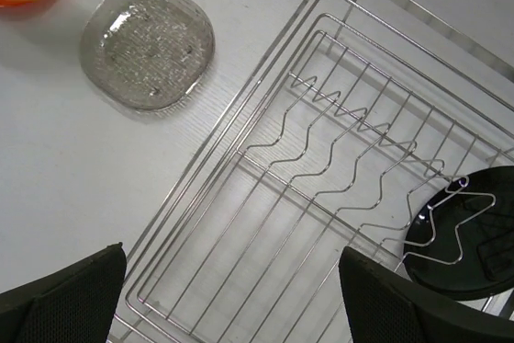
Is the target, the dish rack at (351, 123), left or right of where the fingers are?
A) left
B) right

B) right

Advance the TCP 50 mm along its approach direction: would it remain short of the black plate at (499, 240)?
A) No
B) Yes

B) Yes

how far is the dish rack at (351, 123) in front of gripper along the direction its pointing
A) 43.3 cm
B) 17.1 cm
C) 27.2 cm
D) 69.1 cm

C) 27.2 cm

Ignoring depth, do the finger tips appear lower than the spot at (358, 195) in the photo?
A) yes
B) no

A) yes

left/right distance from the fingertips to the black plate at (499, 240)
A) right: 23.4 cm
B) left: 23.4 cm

A) right: 23.4 cm

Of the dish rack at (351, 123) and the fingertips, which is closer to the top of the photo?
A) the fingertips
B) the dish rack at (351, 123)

B) the dish rack at (351, 123)

